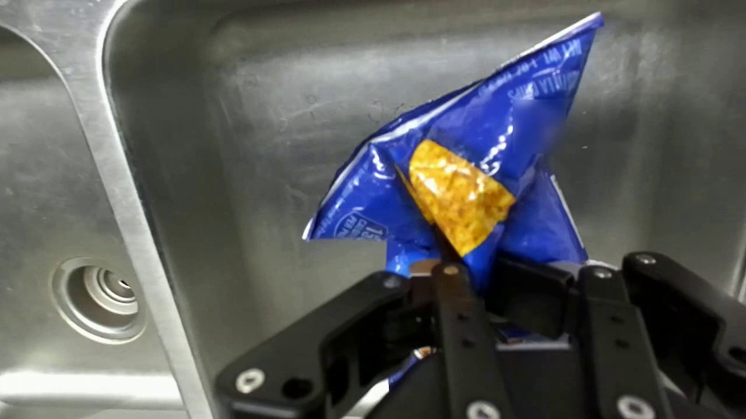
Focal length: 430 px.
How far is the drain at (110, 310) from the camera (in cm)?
47.1
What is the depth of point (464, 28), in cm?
31.8
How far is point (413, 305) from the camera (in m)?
0.119
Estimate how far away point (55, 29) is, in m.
0.233
